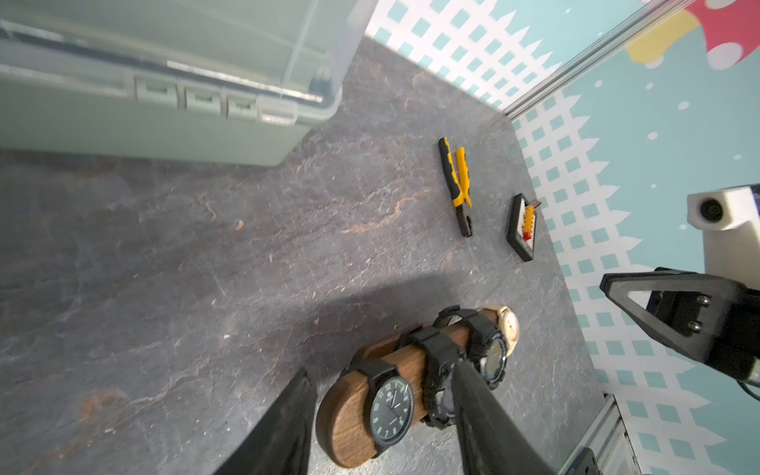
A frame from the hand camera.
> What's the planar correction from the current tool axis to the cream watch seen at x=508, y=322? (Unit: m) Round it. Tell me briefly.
Move 0.14 meters right and 0.13 meters down.
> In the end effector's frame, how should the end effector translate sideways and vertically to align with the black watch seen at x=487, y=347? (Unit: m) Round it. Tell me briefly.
Move the gripper 0.10 meters right and 0.11 meters down.
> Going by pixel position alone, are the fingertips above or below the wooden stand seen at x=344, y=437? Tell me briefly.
The fingertips appear above the wooden stand seen at x=344, y=437 in the photo.
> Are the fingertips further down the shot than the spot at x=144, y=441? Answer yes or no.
No.
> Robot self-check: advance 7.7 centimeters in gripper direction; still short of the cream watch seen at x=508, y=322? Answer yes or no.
yes
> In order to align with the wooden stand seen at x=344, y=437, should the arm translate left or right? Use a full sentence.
Relative to my fingers, the wooden stand seen at x=344, y=437 is on my left.
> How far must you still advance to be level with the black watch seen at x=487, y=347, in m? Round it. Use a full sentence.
Ignoring sideways offset, the black watch seen at x=487, y=347 is ahead of the fingertips along the approach axis by 0.11 meters.
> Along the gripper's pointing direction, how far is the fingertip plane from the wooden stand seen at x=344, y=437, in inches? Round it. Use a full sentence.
To be level with the wooden stand seen at x=344, y=437, the gripper must still advance 1 inch.
